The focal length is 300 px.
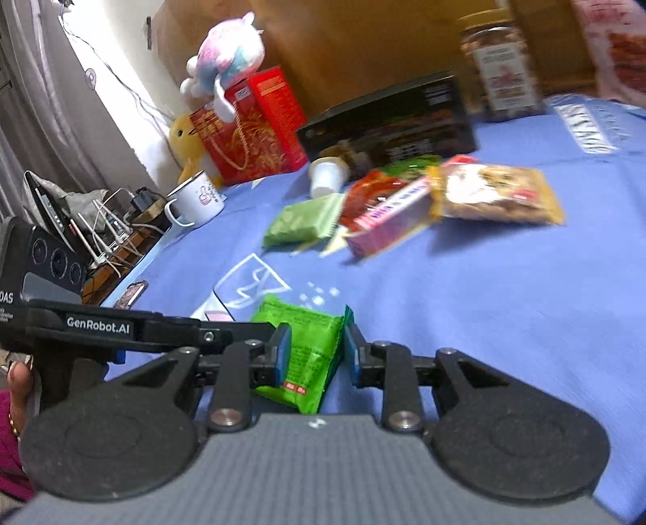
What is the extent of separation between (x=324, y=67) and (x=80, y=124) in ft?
2.944

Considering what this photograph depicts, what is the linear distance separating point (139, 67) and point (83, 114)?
269 millimetres

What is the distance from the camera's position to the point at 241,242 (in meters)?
0.361

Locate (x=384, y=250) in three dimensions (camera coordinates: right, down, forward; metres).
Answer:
(0.051, -0.007, 0.218)

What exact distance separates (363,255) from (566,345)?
157 millimetres

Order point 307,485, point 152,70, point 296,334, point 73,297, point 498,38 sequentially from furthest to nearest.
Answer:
point 152,70 > point 498,38 > point 73,297 > point 296,334 > point 307,485

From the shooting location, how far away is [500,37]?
242mm

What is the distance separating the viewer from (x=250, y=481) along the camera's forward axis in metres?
0.039

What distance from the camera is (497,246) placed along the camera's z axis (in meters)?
0.163

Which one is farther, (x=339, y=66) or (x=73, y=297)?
(x=339, y=66)

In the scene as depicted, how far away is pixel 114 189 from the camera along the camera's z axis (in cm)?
94.3

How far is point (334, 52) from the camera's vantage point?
451 mm

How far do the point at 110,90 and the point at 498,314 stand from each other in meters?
1.009

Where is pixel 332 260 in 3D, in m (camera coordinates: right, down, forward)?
(0.013, 0.000, 0.243)

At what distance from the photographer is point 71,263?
167 mm

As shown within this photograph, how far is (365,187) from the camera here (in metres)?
0.295

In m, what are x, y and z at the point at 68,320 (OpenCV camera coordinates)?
(-0.109, 0.026, 0.097)

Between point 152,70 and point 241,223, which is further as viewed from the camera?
point 152,70

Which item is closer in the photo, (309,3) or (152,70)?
(309,3)

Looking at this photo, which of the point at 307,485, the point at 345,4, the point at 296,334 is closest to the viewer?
the point at 307,485

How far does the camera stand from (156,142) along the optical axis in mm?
765

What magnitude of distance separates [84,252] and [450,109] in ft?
3.096

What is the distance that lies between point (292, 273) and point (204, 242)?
24.4 centimetres
